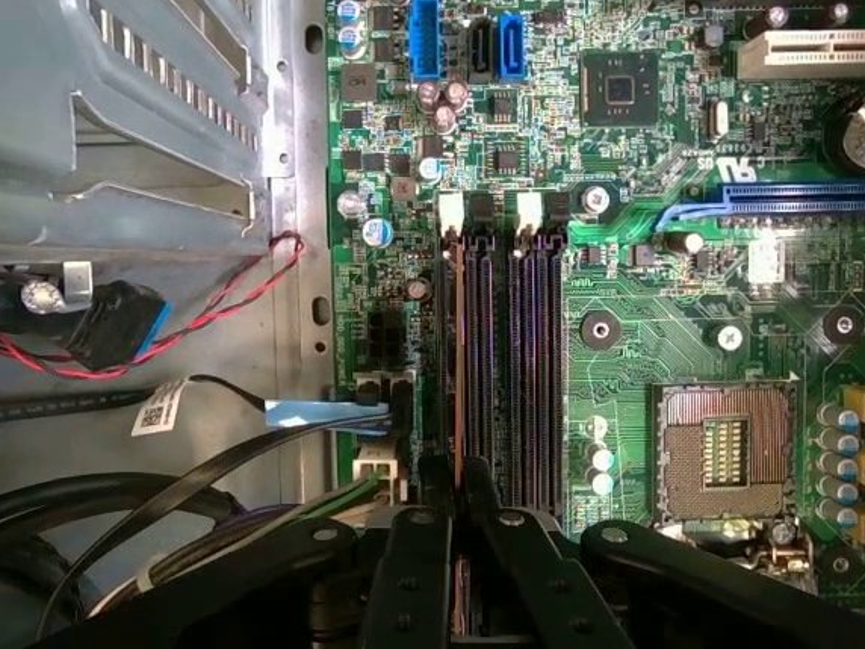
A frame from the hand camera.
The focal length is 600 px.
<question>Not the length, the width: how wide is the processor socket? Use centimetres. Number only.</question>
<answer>4.1</answer>
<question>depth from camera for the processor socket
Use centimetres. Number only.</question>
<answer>18.2</answer>
